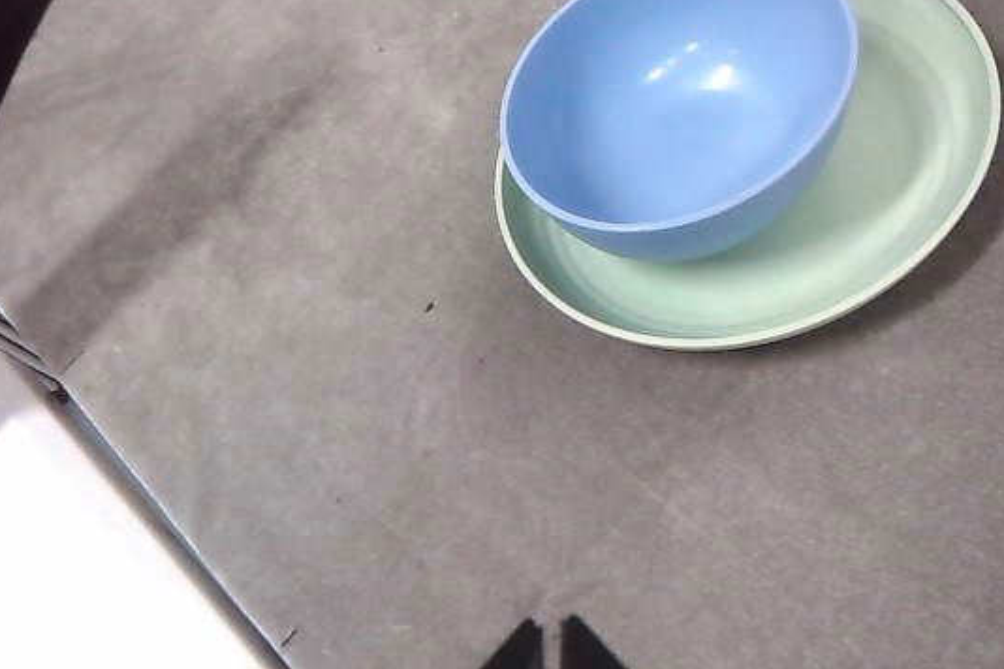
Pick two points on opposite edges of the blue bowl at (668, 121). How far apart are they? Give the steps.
Actual size: about 13.1 cm
Opposite edges: (501, 127), (837, 127)
Size in pixels = 837 - 501 = 336 px
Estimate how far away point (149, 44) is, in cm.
54.8
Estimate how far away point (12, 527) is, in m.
0.42
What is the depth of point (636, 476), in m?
0.33
